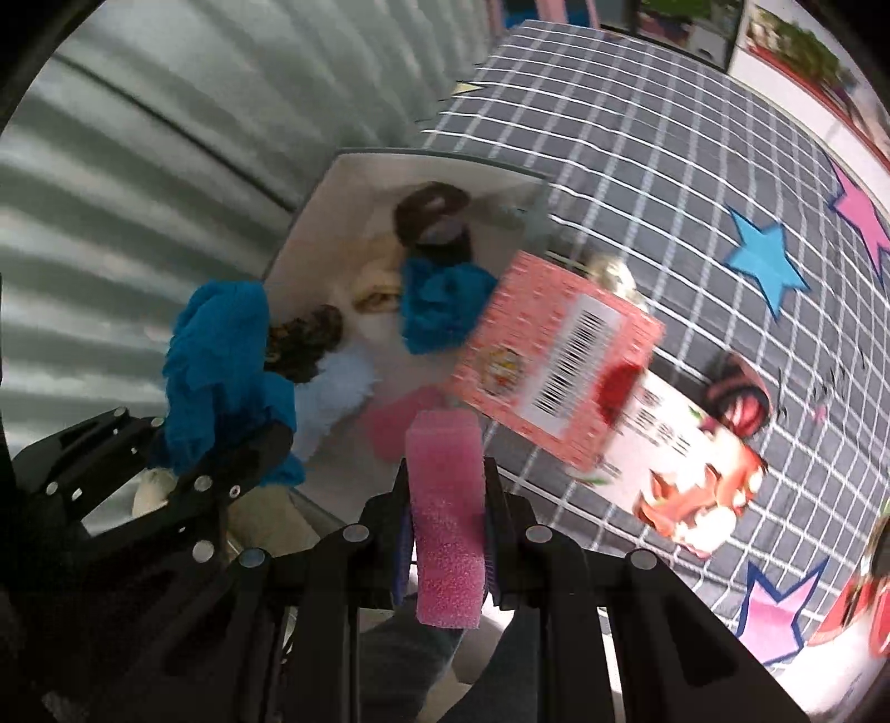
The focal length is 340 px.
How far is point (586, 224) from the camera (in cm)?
28.3
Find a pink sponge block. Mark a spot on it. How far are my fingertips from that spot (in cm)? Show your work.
Where the fingertips would meet: at (451, 473), depth ≈ 12.9 cm
Pink sponge block: at (384, 422), depth ≈ 29.0 cm
Forward = object depth − fingertip depth = 29.0 − 12.9 = 16.1 cm
Right of the fingertips ≈ -5.6 cm
Down from the fingertips ≈ 0.1 cm
Total distance = √(forward² + right² + down²) = √(16.1² + (-5.6)² + 0.1²) = 17.0 cm
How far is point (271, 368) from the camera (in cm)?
26.0
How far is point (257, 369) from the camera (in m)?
0.107
